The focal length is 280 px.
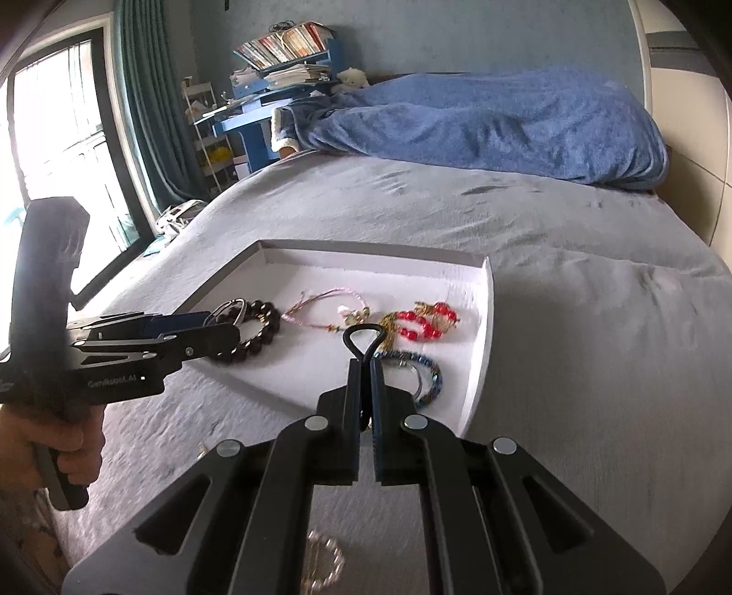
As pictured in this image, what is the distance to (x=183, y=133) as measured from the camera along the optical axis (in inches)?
57.17

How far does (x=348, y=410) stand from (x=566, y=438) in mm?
165

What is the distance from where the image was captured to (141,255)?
60.66 inches

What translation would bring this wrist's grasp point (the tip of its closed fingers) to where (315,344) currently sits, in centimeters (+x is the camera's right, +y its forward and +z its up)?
(-4.2, 11.5, -0.3)

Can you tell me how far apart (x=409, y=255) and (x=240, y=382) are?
200mm

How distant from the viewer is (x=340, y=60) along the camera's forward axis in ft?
3.879

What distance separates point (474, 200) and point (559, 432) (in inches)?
16.48

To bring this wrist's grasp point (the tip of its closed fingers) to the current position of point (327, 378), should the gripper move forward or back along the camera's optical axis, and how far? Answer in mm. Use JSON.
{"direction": "forward", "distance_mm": 85}

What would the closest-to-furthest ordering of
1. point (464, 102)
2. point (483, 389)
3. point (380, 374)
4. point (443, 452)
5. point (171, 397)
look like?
1. point (443, 452)
2. point (380, 374)
3. point (483, 389)
4. point (171, 397)
5. point (464, 102)

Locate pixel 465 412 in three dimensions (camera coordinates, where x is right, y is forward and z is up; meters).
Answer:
(0.065, 0.159, -0.070)

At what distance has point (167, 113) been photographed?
1.276m

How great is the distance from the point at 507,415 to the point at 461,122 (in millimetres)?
829

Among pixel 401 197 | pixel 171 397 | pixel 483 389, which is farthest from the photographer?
pixel 401 197

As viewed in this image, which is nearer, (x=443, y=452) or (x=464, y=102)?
(x=443, y=452)

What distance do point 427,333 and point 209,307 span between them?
24.3 centimetres

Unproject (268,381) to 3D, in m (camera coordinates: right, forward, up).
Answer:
(-0.078, 0.219, -0.067)

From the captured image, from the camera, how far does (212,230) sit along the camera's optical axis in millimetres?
512

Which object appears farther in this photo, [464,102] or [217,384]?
[464,102]

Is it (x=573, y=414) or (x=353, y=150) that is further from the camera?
(x=353, y=150)

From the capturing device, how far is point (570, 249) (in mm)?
311

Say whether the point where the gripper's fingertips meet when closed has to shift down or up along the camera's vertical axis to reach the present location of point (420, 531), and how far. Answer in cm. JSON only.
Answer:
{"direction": "down", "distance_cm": 9.4}

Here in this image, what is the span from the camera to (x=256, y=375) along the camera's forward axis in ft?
0.737

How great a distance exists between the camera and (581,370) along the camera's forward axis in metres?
0.174

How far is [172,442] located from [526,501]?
0.814 feet

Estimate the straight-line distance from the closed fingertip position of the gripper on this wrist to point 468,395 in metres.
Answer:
0.085

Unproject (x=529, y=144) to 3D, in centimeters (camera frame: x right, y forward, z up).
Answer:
(48.3, 61.8, 44.9)

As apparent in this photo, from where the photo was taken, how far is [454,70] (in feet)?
3.583
